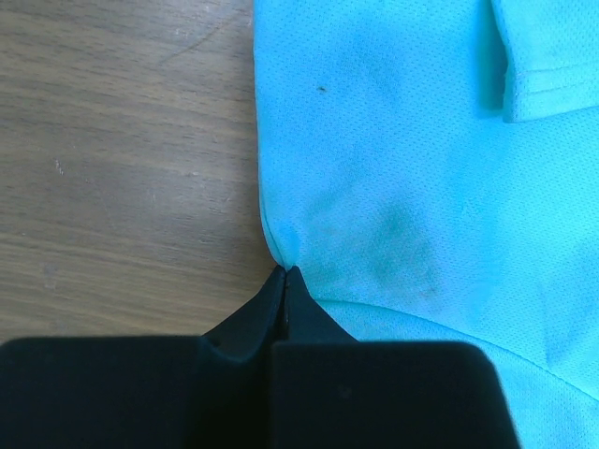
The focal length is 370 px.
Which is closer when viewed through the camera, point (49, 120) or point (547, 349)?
point (49, 120)

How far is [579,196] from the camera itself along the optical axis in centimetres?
13.8

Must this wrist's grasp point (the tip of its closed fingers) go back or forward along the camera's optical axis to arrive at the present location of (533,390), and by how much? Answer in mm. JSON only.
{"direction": "forward", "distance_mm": 22}

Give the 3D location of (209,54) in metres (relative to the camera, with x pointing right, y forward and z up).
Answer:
(-0.031, 0.120, 0.058)

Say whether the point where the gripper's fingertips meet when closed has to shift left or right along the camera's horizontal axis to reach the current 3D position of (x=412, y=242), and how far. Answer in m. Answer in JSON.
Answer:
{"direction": "right", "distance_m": 0.049}

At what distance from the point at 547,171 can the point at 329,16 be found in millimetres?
96

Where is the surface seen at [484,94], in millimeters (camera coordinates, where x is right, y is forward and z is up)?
(61, 122, 45)

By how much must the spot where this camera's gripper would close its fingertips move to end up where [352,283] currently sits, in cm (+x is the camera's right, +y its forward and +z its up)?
(2.7, 0.0, -0.4)

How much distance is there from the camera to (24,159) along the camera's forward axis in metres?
0.13

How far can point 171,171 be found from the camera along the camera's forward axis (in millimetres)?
135

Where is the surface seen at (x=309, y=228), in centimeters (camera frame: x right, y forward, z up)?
(0.3, 13.8, 0.0)

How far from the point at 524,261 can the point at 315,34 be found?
4.67 inches

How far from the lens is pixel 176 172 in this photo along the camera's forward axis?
0.444 feet

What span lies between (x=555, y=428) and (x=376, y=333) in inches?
4.27

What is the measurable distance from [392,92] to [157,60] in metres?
0.08

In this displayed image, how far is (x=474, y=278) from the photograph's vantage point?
149mm

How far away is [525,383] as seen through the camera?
170mm

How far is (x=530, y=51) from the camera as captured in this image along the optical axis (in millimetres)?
113

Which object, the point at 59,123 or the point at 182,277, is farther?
the point at 182,277

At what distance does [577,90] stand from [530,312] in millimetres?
90

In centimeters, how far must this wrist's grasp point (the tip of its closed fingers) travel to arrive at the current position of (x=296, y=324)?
6.2

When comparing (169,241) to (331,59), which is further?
(169,241)

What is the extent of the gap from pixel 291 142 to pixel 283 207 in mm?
23

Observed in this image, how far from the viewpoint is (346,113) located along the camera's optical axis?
0.12 meters

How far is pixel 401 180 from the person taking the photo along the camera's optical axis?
133mm
